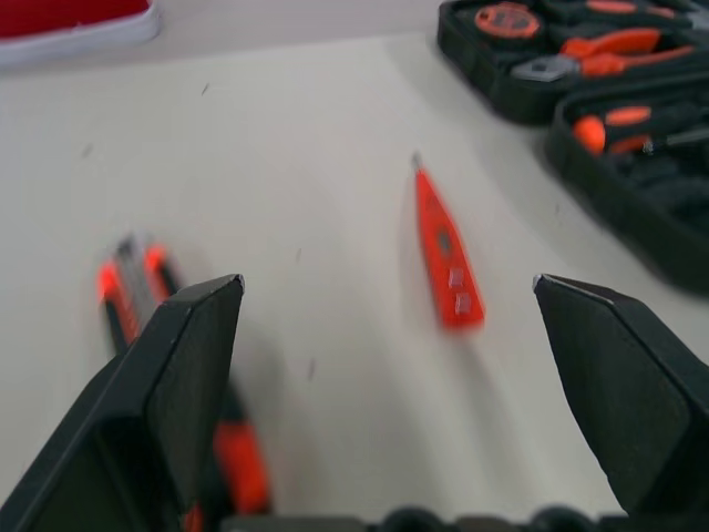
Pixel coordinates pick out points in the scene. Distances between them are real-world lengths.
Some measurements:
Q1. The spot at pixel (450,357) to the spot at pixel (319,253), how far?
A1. ~2.9 inches.

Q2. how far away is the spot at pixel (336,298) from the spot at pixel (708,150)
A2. ~8.8 inches.

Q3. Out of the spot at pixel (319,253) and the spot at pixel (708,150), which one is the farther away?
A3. The spot at pixel (708,150).

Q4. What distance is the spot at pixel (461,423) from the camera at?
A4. ~5.9 inches.

